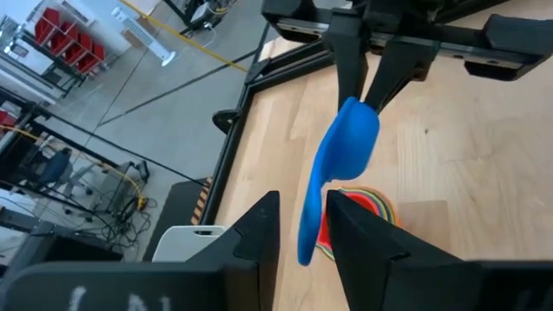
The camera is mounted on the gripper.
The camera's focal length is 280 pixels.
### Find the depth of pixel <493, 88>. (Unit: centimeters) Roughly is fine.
32 centimeters

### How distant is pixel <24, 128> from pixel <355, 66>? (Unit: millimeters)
2784 millimeters

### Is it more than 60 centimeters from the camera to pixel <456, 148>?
no

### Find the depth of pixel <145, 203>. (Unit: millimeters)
2352 millimeters

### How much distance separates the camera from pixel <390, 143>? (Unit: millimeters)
361 millimeters

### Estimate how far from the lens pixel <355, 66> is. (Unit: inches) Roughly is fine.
7 inches

